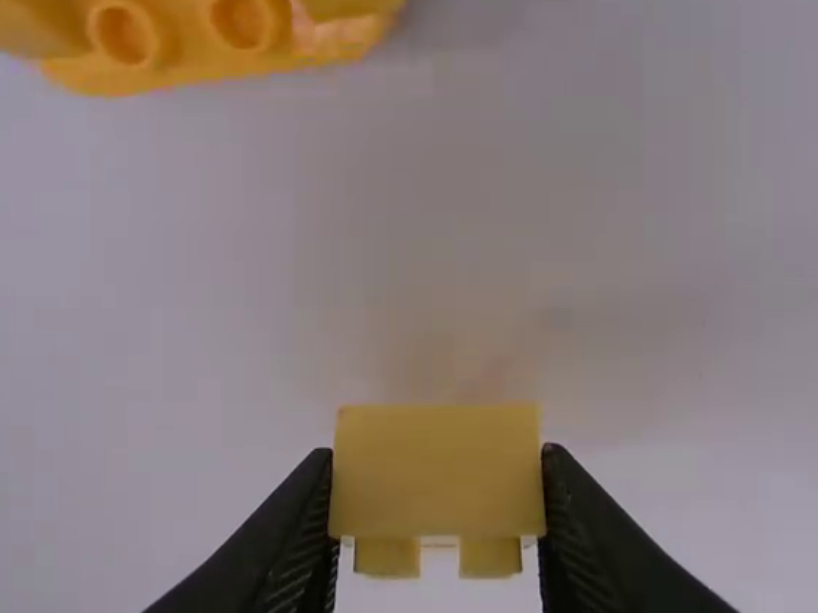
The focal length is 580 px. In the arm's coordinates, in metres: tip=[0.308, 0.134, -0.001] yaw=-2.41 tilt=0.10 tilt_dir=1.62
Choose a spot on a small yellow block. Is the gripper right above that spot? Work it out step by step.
Small yellow block: at (436, 497)
Spot straight below the gripper: (438, 478)
Offset right in the picture ≈ 0.000 m
Offset up in the picture ≈ 0.004 m
Picture right, in the arm's axes = (cos(yaw), sin(yaw)) = (cos(-2.41), sin(-2.41)) = (-0.744, -0.668)
Picture up, in the arm's axes = (-sin(yaw), cos(yaw)) = (0.668, -0.744)
Move = offset right × picture right + offset up × picture up = 0.000 × (-0.744, -0.668) + 0.004 × (0.668, -0.744) = (0.003, -0.003) m
Target = tip + move = (0.308, 0.134) + (0.003, -0.003) = (0.311, 0.131) m
Distance to move = √(0.003² + (-0.003)²) = 0.004 m
Lined up (within 0.02 m)? 0.004 < 0.02, so yes
